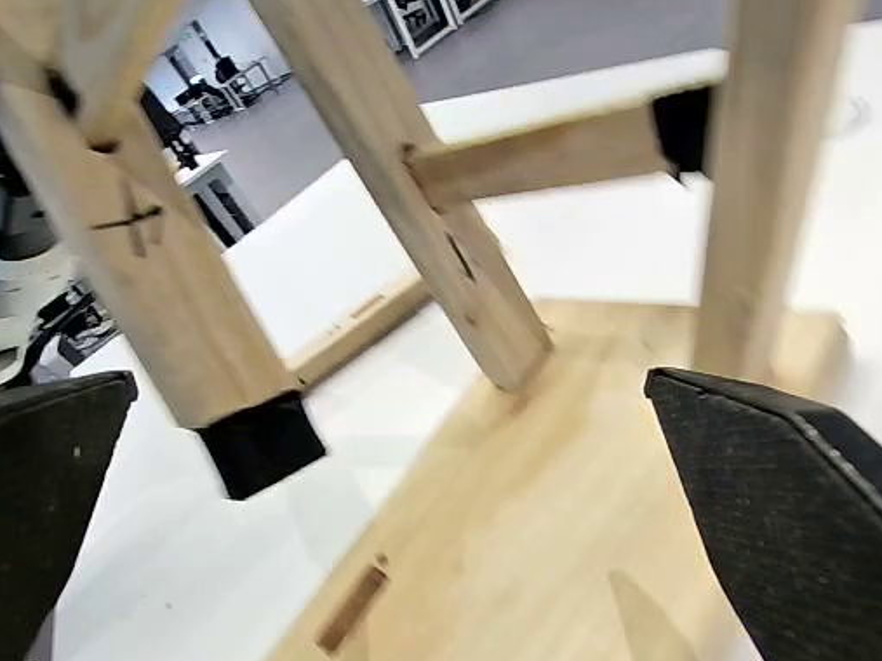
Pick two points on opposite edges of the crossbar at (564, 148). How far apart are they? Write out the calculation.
Real span ≈ 2.3 cm
Endpoints: (557, 118), (573, 186)
Span in the image = √((573 − 557)² + (186 − 118)²) = 70 px
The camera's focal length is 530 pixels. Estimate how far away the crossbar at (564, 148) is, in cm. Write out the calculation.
Depth = focal length × real span ÷ span in the image = 530 × 2.3 ÷ 70 = 17.4 cm
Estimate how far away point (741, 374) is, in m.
0.170
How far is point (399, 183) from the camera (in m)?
0.226
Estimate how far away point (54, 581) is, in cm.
7.3
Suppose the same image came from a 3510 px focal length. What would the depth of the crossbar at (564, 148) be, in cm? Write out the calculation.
Depth = focal length × real span ÷ span in the image = 3510 × 2.3 ÷ 70 = 115.3 cm
